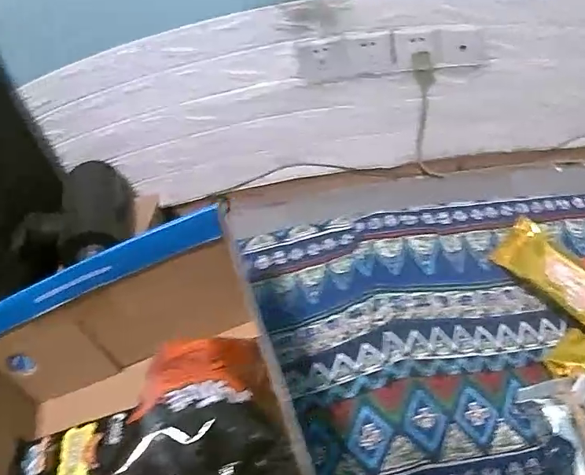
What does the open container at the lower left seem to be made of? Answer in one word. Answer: Cardboard
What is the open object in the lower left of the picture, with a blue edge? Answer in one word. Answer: Box
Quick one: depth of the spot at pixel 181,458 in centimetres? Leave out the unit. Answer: 19.0
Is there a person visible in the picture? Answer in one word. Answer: No
